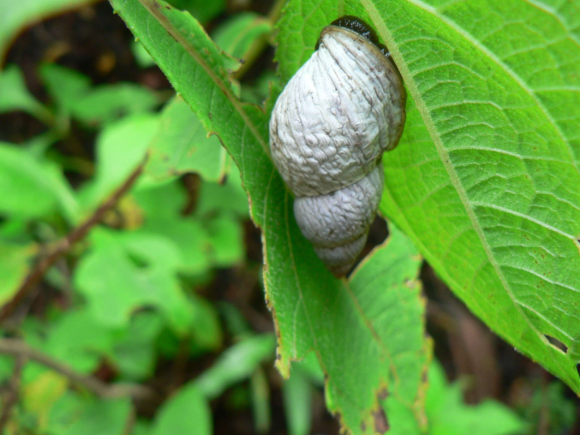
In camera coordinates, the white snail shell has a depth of 100 millimeters.
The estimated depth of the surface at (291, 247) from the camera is 114 millimeters.
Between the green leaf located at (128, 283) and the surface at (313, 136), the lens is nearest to the surface at (313, 136).
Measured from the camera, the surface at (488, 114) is 98 millimeters away.
